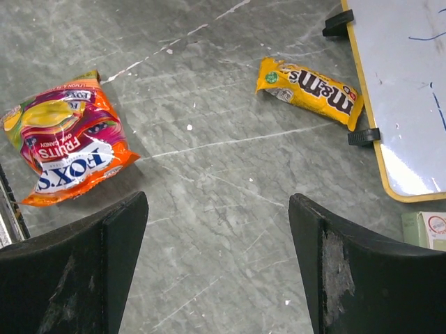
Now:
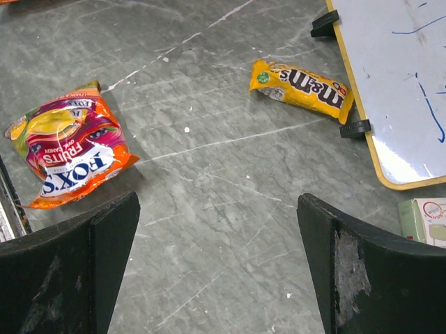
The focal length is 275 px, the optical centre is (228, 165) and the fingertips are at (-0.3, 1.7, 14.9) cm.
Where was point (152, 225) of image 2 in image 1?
[151, 225]
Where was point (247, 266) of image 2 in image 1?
[246, 271]
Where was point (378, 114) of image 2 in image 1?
[389, 123]
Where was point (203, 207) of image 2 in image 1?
[204, 208]
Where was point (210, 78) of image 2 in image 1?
[216, 74]
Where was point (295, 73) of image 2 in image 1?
[305, 75]
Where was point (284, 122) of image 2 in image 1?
[291, 124]
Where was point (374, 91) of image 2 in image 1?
[386, 98]
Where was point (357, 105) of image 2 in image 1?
[367, 111]
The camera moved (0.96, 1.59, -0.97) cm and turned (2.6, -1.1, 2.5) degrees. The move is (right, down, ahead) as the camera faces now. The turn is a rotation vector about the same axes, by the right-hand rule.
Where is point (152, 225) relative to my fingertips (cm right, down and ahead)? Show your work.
Match in image 1: (151, 225)
Lens distortion: small
Without the rotation = (151, 225) rotated by (-2.6, 1.1, -2.5) degrees = (159, 241)
Shift in y = 241 - 225 = 16 px
Pixels from centre = 241 - 165 = 76 px
Depth = (focal length · move down - pixels from centre · move ahead) / shift = (275 · 1.59 - 76 · (-0.97)) / 16 = (437.25 - (-73.72)) / 16 = 510.97 / 16 = 31.9 cm
Right of the camera = (x - centre x) · depth / focal length = (152 - 228) · 31.9 / 275 = -8.8 cm
Down from the camera = (y - centre y) · depth / focal length = (225 - 165) · 31.9 / 275 = 7.0 cm
Offset = (right, down, depth) - fingertips = (-8.8, 7.0, 31.9) - (-0.3, 1.7, 14.9) = (-8.5, 5.3, 17.0) cm
If I closed now, would that point be between the fingertips? no
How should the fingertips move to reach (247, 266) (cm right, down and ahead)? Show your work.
Match in image 1: (246, 271)
Lens distortion: small
Without the rotation = (246, 271) rotated by (-2.6, 1.1, -2.5) degrees = (257, 285)
Shift in y = 285 - 266 = 19 px
Pixels from centre = 285 - 165 = 120 px
Depth = (focal length · move down - pixels from centre · move ahead) / shift = (275 · 1.59 - 120 · (-0.97)) / 19 = (437.25 - (-116.4)) / 19 = 553.65 / 19 = 29.1 cm
Right of the camera = (x - centre x) · depth / focal length = (247 - 228) · 29.1 / 275 = 2.0 cm
Down from the camera = (y - centre y) · depth / focal length = (266 - 165) · 29.1 / 275 = 10.7 cm
Offset = (right, down, depth) - fingertips = (2.0, 10.7, 29.1) - (-0.3, 1.7, 14.9) = (2.3, 9.0, 14.2) cm
If I closed now, would that point be between the fingertips? no
